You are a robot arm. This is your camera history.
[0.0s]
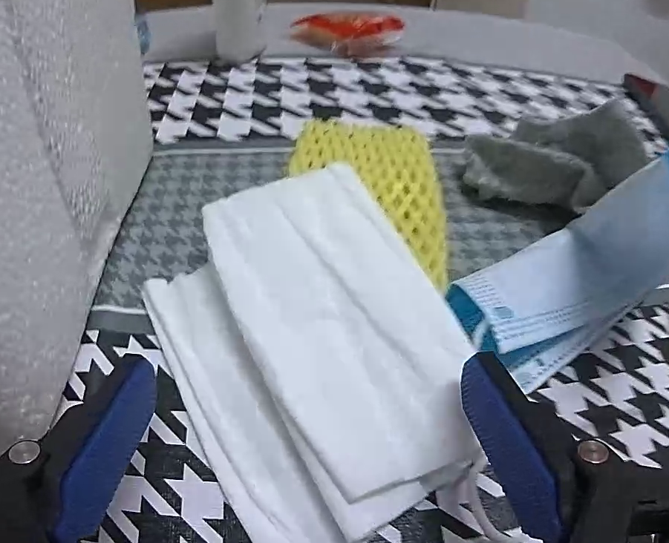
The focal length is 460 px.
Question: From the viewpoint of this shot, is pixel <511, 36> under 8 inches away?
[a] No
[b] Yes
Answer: [a] No

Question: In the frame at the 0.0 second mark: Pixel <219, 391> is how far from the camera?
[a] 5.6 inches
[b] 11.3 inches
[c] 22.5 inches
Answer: [a] 5.6 inches

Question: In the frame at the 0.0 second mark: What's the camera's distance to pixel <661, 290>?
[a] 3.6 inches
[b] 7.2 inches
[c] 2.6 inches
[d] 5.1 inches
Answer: [b] 7.2 inches

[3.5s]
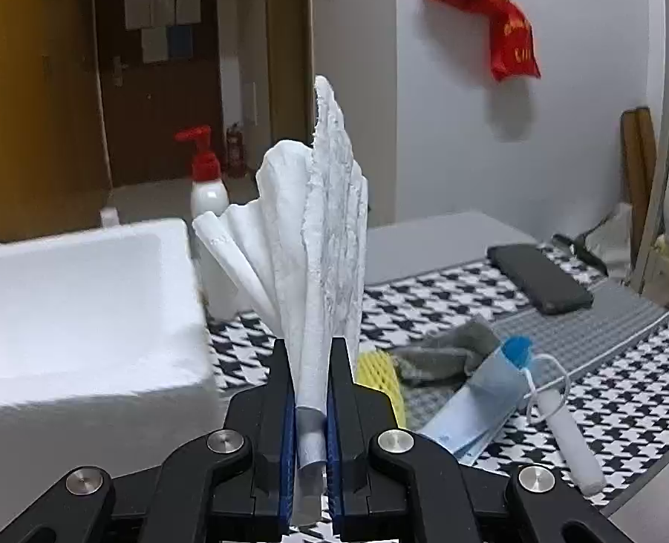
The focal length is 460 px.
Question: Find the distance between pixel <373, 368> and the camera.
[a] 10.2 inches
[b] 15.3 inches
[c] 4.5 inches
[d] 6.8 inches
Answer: [b] 15.3 inches

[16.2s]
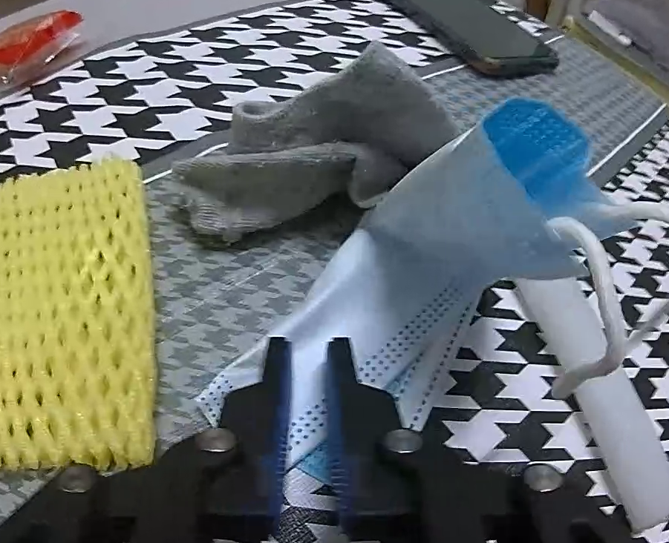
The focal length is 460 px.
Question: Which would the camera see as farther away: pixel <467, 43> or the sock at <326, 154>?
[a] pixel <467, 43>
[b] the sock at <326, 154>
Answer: [a] pixel <467, 43>

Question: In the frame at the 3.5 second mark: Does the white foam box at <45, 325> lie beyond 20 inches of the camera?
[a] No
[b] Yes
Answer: [a] No

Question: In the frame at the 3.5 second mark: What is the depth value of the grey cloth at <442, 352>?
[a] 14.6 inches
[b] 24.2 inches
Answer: [a] 14.6 inches

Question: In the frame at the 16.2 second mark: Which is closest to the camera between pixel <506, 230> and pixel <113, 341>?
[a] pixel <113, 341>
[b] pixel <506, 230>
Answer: [b] pixel <506, 230>

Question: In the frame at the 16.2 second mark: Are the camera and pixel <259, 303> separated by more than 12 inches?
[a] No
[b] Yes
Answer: [a] No

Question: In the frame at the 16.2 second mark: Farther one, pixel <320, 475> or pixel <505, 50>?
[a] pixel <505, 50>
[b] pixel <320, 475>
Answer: [a] pixel <505, 50>

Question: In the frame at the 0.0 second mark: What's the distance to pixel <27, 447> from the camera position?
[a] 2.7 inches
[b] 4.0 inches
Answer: [a] 2.7 inches

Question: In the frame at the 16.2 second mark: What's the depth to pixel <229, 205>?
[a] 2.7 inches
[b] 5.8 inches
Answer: [b] 5.8 inches

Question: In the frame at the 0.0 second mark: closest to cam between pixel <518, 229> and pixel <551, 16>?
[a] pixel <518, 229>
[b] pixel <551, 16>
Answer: [a] pixel <518, 229>

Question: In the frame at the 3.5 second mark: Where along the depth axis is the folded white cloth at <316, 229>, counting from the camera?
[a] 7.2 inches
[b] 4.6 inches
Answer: [b] 4.6 inches

